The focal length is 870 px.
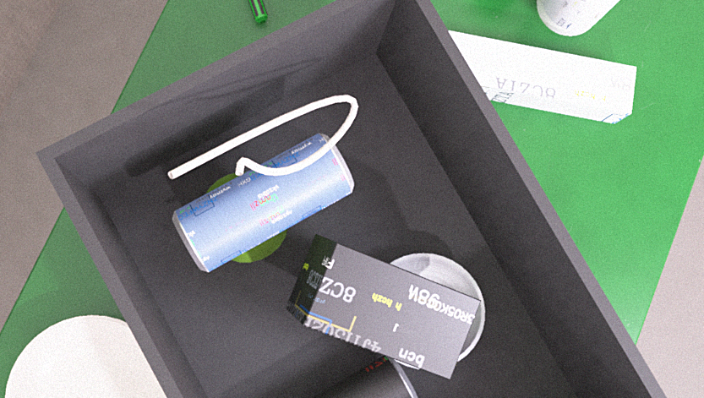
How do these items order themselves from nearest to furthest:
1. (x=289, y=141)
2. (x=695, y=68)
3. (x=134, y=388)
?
(x=134, y=388) < (x=289, y=141) < (x=695, y=68)

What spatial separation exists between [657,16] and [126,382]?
0.601 meters

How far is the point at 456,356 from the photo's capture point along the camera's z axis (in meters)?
0.663

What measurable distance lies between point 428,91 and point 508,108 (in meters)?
0.125

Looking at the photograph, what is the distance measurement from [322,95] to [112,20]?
2.710ft

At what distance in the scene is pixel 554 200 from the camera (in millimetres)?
802

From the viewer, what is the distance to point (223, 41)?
0.795 m

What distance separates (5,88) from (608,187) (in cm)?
102.5

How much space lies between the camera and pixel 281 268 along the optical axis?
2.508ft

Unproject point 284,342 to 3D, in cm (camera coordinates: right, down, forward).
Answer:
(-5.9, 12.5, 75.4)

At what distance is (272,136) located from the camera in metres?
0.782

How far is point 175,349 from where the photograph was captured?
27.24 inches

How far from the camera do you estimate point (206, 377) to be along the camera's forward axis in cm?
74.3

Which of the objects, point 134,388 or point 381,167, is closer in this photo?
point 134,388

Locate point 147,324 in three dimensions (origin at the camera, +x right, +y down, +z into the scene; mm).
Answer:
(-143, 87, 604)

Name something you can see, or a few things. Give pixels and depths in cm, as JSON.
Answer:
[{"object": "can", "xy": [261, 204], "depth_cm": 64.2}, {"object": "box", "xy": [549, 79], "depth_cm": 77.9}]

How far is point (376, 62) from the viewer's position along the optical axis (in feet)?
2.635

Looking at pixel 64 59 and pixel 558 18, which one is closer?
pixel 558 18
